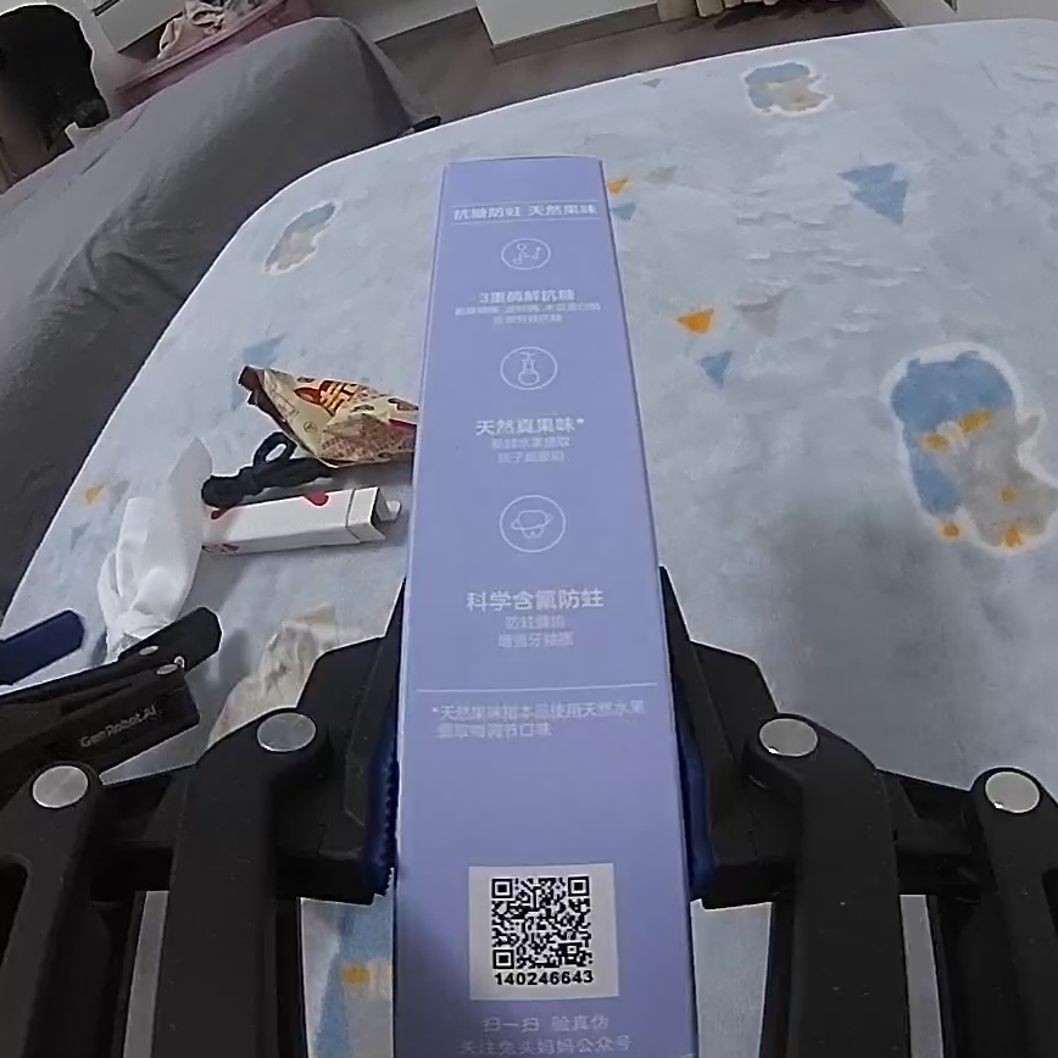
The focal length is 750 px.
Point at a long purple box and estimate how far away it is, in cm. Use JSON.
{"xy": [540, 836], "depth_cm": 6.9}
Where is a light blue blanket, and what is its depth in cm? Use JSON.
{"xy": [1041, 451], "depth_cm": 20.3}
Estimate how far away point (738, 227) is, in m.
0.337
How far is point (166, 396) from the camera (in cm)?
42.3
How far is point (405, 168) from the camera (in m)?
0.523
